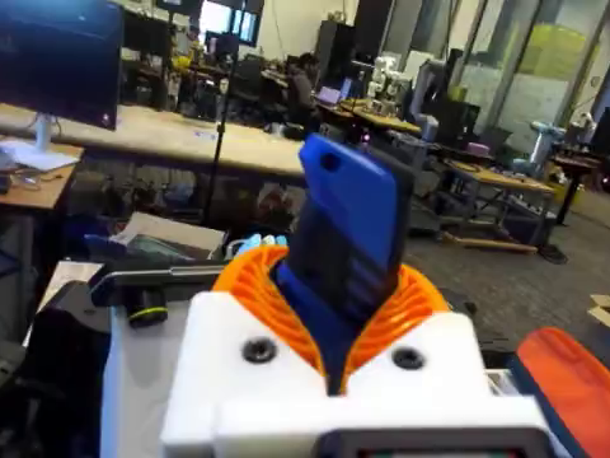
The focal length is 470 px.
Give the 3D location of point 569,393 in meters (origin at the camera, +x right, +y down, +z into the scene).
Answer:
(0.354, 0.220, 0.607)

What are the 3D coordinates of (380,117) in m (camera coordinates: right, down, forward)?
(0.796, -1.171, 4.835)

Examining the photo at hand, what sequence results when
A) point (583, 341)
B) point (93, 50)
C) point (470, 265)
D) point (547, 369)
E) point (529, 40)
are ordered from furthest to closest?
point (529, 40) > point (470, 265) > point (583, 341) > point (93, 50) > point (547, 369)

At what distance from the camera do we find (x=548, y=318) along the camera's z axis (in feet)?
9.843

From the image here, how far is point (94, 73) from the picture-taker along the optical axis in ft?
4.495

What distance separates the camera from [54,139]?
1775 millimetres

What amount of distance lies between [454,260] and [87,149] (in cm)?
275.3

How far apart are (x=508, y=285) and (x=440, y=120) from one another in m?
1.982

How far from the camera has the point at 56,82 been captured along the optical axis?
4.535ft

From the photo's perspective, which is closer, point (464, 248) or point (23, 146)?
point (23, 146)

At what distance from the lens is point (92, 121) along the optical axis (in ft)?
4.676

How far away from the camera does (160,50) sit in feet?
13.140

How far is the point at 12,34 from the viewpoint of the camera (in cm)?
133.8

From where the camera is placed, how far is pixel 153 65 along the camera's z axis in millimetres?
4024

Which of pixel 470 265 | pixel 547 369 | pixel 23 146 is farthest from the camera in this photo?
pixel 470 265

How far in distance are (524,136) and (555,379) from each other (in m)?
5.864

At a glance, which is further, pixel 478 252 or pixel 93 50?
pixel 478 252

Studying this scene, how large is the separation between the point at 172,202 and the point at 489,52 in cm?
511.5

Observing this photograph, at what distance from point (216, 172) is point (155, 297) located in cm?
198.3

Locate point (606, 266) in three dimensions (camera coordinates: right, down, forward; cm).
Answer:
(293.1, 36.5, 438.5)

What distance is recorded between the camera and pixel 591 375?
0.603 metres

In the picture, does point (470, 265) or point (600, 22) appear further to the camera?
point (600, 22)

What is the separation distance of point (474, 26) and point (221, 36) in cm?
347.7
